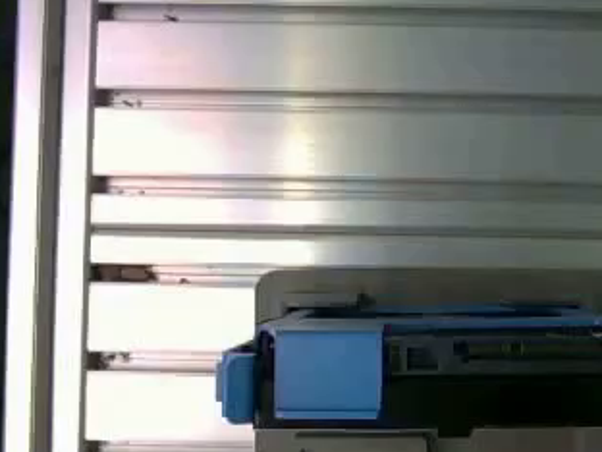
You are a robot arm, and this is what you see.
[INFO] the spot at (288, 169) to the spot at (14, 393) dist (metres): 0.160
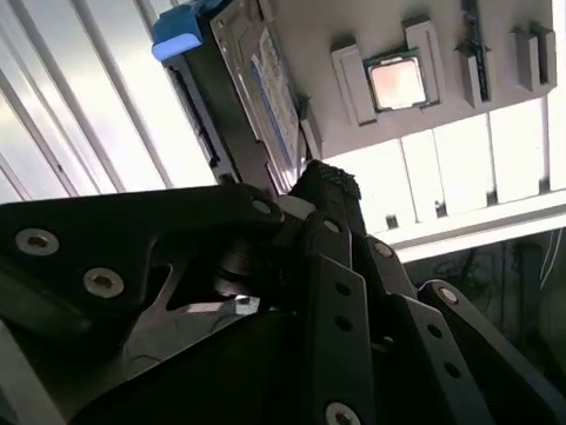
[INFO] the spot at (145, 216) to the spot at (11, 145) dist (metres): 0.330
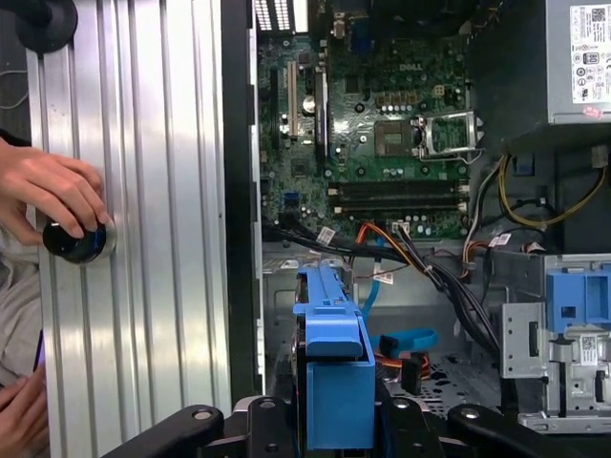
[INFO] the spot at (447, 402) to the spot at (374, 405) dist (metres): 0.281
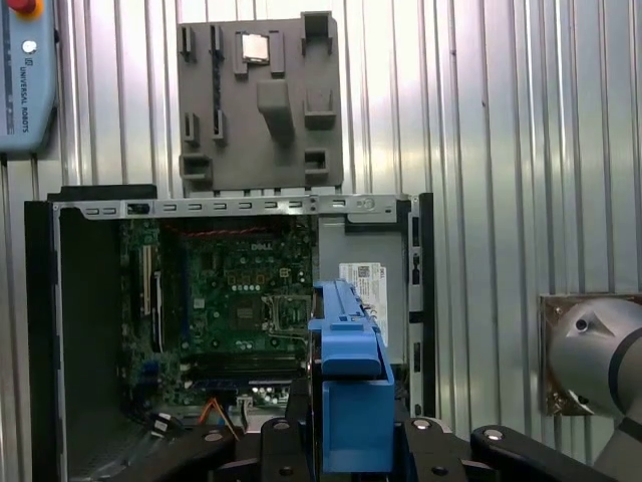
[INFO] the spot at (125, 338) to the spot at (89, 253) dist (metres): 0.139
